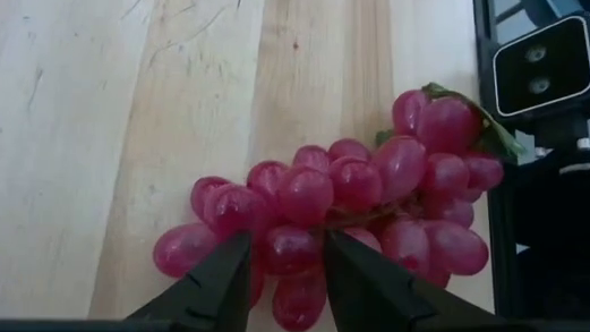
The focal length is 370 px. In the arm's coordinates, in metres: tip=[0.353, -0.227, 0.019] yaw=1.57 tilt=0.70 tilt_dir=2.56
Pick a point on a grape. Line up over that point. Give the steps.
Grape: pixel (290, 250)
Going straight down, the gripper lands at: (290, 241)
Offset right in the image: about -0.003 m
Offset up in the image: about -0.003 m
Image right, in the arm's axes = (cos(yaw), sin(yaw)) = (cos(1.57), sin(1.57)) = (0.001, 1.000)
Image up, in the arm's axes = (-sin(yaw), cos(yaw)) = (-1.000, 0.001)
Move = offset right * image right + offset up * image up = -0.003 * (0.001, 1.000) + (-0.003) * (-1.000, 0.001) = (0.003, -0.003) m
Goal = tip + move = (0.353, -0.227) + (0.003, -0.003) = (0.356, -0.230) m
Length of the move = sqrt(0.003^2 + (-0.003)^2) = 0.004 m
Lined up to begin with (within 0.02 m)? 0.004 < 0.02, so yes
